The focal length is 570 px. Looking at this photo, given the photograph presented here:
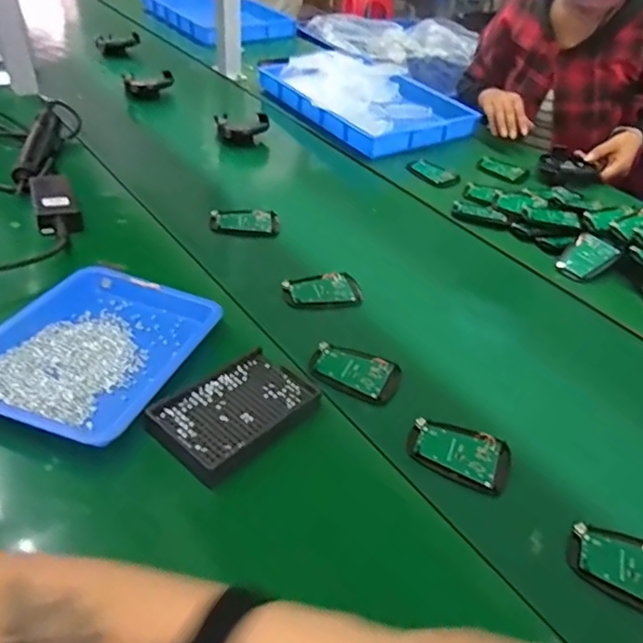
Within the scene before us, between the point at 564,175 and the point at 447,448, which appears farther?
the point at 564,175

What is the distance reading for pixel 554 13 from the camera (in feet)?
3.661

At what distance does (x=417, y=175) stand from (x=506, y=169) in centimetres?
18.4

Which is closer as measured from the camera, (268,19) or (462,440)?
(462,440)

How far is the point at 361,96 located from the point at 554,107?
1.348 feet

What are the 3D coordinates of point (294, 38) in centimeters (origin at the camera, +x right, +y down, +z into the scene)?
(-7.7, -82.7, 166.2)

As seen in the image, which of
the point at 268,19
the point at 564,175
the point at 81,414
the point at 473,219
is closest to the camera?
the point at 81,414

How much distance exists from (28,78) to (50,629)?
4.007 feet

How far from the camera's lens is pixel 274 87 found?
1.260 meters

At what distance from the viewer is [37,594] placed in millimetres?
268

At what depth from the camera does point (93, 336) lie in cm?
61.1

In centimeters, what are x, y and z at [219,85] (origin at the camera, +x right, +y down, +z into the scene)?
(-24.6, -57.4, 139.7)

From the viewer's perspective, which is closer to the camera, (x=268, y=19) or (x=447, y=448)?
(x=447, y=448)

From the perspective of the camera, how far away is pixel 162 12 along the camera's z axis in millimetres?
1686

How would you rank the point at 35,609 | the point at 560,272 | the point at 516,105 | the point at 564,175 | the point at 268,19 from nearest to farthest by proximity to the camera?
the point at 35,609, the point at 560,272, the point at 564,175, the point at 516,105, the point at 268,19

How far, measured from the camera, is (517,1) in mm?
1188

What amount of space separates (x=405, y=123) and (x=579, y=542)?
3.097 feet

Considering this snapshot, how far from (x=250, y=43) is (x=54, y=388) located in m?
1.295

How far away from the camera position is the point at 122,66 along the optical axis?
55.34 inches

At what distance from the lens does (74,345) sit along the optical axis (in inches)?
23.54

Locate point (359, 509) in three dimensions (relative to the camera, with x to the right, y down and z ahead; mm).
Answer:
(48, 233, 712)

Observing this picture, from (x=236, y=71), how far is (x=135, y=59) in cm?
26.4

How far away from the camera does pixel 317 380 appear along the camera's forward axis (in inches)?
24.11
